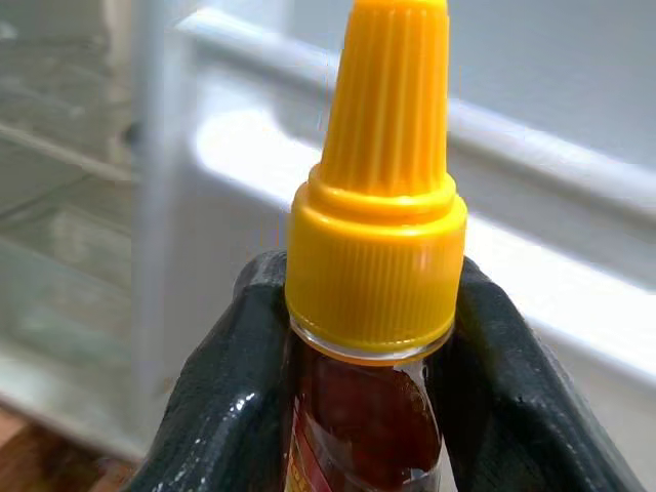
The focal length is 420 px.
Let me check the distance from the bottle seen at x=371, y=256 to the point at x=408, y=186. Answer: ~0.4 inches
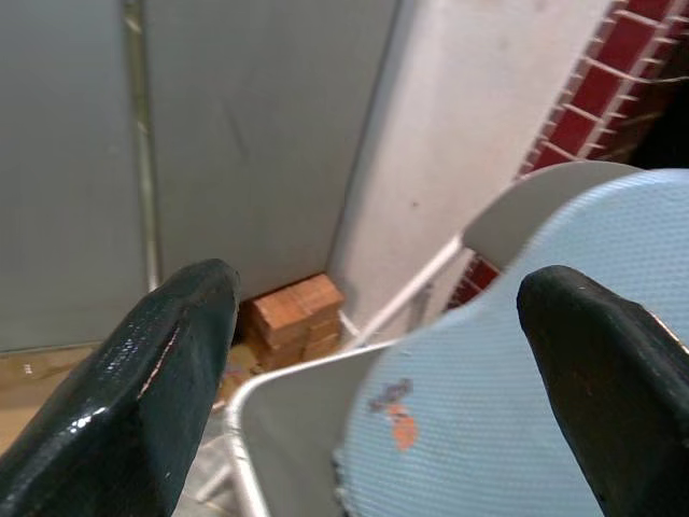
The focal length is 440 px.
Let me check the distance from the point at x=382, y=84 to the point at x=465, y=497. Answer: ~25.7 inches
